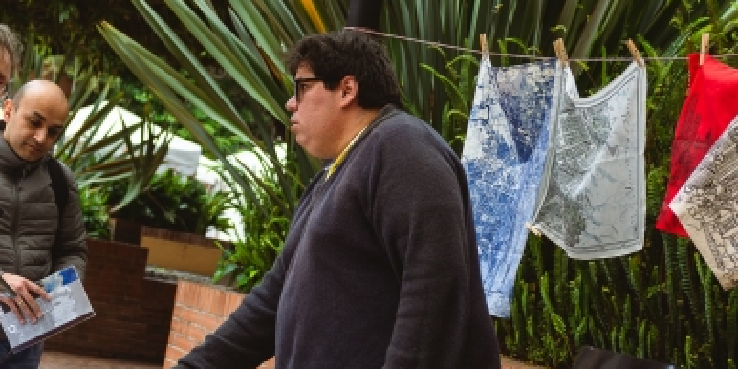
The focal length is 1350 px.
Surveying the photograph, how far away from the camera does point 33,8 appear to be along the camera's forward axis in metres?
12.8

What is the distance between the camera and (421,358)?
9.60 ft

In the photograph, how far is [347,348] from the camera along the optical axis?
313 cm

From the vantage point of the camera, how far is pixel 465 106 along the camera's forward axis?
577 cm

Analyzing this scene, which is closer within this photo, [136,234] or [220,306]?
[220,306]

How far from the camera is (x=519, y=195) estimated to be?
468 cm

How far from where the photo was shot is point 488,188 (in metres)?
4.81

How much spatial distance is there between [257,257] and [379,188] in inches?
188

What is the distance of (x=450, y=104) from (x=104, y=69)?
8.39m

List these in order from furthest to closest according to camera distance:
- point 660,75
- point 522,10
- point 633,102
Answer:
1. point 522,10
2. point 660,75
3. point 633,102

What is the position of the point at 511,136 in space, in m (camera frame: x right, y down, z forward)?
(0.50, -0.17, 4.76)

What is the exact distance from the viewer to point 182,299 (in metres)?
8.70

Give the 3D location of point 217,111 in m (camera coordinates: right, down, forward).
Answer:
(-0.81, -0.39, 7.20)

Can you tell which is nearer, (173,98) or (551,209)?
(551,209)

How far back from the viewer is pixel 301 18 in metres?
6.61

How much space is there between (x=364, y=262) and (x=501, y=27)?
309 centimetres

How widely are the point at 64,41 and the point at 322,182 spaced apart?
1036 centimetres

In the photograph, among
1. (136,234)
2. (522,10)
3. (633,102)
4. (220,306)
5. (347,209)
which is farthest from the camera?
(136,234)

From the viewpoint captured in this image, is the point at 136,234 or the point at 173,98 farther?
the point at 136,234

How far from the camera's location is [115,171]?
15.1m

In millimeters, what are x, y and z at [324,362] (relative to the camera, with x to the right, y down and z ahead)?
(-105, 414, 3153)

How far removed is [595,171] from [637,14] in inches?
81.8

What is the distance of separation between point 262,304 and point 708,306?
1.59m
